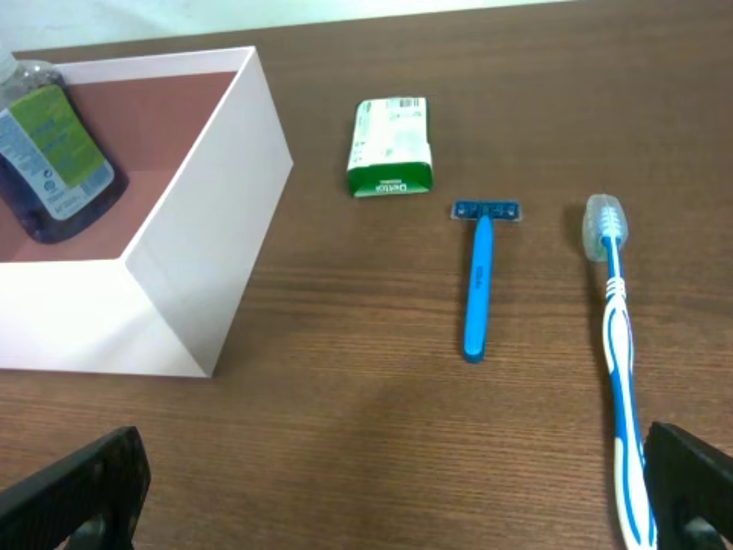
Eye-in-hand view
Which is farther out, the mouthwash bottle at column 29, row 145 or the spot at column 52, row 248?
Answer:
the spot at column 52, row 248
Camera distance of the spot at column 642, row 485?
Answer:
85mm
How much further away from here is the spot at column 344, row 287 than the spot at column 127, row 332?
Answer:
58mm
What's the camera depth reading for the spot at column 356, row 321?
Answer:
278mm
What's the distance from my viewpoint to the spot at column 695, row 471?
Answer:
73mm
